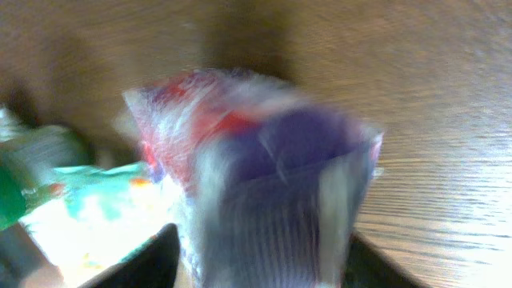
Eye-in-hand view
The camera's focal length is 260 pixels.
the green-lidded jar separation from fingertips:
225 millimeters
